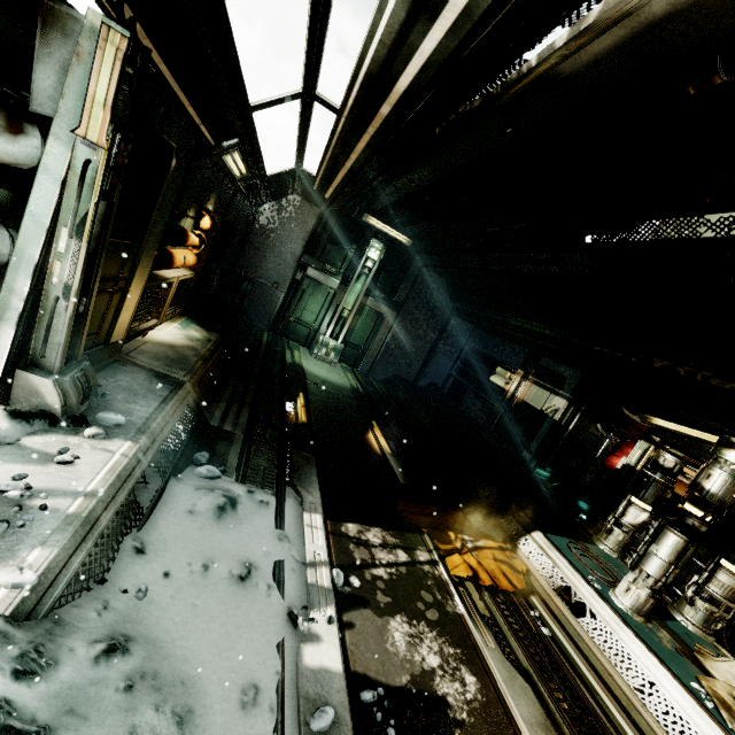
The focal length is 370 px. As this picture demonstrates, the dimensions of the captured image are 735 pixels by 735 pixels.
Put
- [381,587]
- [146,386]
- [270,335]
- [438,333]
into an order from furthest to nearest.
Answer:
[438,333] > [270,335] > [146,386] > [381,587]

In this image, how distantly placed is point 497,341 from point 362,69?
30.9ft

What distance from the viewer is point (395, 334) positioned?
1251 cm

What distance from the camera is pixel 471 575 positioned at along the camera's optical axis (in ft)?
14.7

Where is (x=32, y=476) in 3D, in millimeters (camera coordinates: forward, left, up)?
(2324, 2117, -686)

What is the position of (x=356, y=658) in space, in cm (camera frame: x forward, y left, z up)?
(273, 8, -216)

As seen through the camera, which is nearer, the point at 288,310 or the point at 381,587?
the point at 381,587

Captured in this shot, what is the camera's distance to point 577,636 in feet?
13.7

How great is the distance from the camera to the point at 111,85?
2.10 m

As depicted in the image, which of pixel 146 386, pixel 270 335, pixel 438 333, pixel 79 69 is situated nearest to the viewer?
pixel 79 69

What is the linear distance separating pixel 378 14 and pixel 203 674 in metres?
4.22

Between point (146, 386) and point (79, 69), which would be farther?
point (146, 386)

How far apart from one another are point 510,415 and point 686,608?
19.2 ft

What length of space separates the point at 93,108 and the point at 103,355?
261 centimetres

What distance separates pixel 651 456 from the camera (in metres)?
6.33

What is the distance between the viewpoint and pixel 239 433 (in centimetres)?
496

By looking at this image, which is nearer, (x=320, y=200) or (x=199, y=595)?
(x=199, y=595)

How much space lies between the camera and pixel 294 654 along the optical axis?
99.1 inches

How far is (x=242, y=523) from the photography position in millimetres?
3387

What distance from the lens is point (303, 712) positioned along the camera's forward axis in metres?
2.19

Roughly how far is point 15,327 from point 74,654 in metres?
2.09

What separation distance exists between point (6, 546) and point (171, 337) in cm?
435

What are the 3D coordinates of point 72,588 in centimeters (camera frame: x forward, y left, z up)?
(201, 161, -121)
